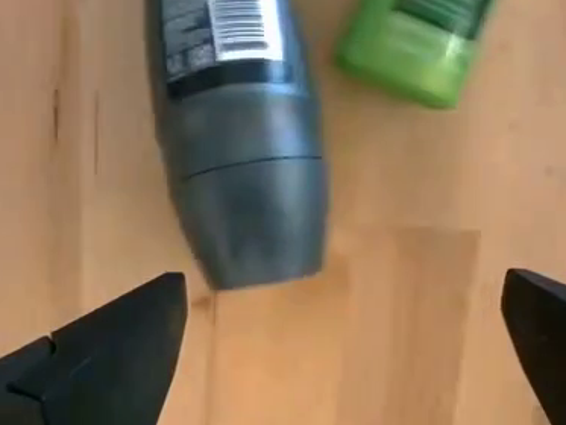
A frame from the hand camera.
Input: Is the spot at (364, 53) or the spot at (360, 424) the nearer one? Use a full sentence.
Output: Of the spot at (364, 53) and the spot at (360, 424), the camera is closer to the spot at (364, 53).
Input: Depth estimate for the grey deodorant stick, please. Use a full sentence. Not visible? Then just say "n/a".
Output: Measured from the camera, the grey deodorant stick is 12.1 centimetres away.
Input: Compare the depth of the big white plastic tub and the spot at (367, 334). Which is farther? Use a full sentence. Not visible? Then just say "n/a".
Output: n/a
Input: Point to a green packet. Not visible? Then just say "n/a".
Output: (425, 11)
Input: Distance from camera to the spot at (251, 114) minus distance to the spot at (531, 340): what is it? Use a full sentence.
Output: The additional distance from the camera to the spot at (251, 114), beyond the spot at (531, 340), is 2.8 centimetres.
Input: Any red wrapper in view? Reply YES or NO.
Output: NO
